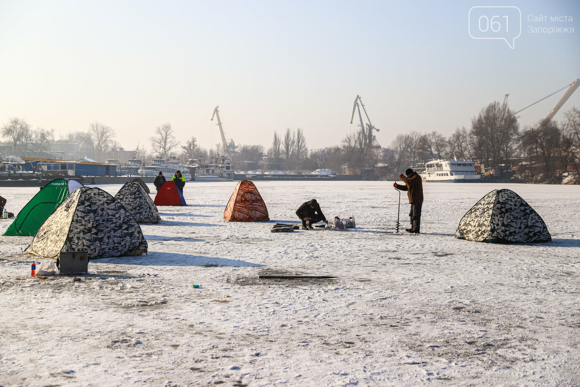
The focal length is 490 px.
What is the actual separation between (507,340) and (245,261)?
495 cm

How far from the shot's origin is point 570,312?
537cm

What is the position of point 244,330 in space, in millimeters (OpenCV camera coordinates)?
(-445, 1329, 4770)

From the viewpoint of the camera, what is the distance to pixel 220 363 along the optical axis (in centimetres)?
393

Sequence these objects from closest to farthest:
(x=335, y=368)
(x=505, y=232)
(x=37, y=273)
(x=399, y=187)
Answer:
1. (x=335, y=368)
2. (x=37, y=273)
3. (x=505, y=232)
4. (x=399, y=187)

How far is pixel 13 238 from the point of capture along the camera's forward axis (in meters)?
11.3

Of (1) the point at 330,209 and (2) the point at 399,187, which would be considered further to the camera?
(1) the point at 330,209

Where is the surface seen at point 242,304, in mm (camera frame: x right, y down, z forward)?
(-557, 1293, 5715)

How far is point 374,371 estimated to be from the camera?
3.77 m

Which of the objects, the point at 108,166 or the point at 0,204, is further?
the point at 108,166

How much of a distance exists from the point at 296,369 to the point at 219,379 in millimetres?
605

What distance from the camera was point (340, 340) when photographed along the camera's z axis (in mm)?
4465

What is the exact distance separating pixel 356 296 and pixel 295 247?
4113mm

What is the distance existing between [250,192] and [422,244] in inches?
268

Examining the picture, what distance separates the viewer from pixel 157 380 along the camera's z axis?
360 centimetres

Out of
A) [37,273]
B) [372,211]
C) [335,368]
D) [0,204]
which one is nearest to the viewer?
[335,368]

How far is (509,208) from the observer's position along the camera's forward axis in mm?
10609

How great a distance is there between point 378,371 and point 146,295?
345 centimetres

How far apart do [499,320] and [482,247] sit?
5304 mm

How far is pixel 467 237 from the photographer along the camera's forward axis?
36.7 feet

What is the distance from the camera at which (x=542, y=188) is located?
46.1 metres

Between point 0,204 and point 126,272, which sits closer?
point 126,272

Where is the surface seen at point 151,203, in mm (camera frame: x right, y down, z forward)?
(-4249, 306, 15094)
